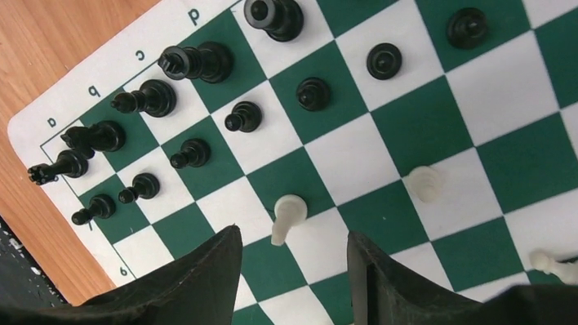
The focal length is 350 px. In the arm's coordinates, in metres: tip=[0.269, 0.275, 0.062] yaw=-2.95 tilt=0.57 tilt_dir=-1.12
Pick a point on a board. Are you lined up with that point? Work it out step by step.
Board: at (522, 113)
Going straight down, the gripper lands at: (309, 200)
Error right in the image ≈ 0.098 m
Error up in the image ≈ 0.048 m
Image right, in the arm's axes = (cos(yaw), sin(yaw)) = (cos(-2.95), sin(-2.95)) = (-0.982, -0.190)
Image up, in the arm's axes = (-sin(yaw), cos(yaw)) = (0.190, -0.982)
Move = error right · image right + error up · image up = 0.098 · (-0.982, -0.190) + 0.048 · (0.190, -0.982) = (-0.087, -0.066) m
Goal = tip + move = (0.269, 0.275) + (-0.087, -0.066) = (0.182, 0.209) m
Length of the move = √((-0.087)² + (-0.066)²) = 0.109 m
Lined up (within 0.02 m)? 0.109 ≥ 0.02, so no
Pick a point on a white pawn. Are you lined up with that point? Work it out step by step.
White pawn: at (573, 273)
Going straight down, the gripper lands at: (309, 200)
Error right in the image ≈ 0.131 m
Error up in the image ≈ -0.025 m
Image right, in the arm's axes = (cos(yaw), sin(yaw)) = (cos(-2.95), sin(-2.95)) = (-0.982, -0.190)
Image up, in the arm's axes = (-sin(yaw), cos(yaw)) = (0.190, -0.982)
Move = error right · image right + error up · image up = 0.131 · (-0.982, -0.190) + (-0.025) · (0.190, -0.982) = (-0.133, 0.000) m
Goal = tip + move = (0.269, 0.275) + (-0.133, 0.000) = (0.136, 0.275) m
Length of the move = √((-0.133)² + 0.000²) = 0.133 m
Lined up (within 0.02 m)? 0.133 ≥ 0.02, so no
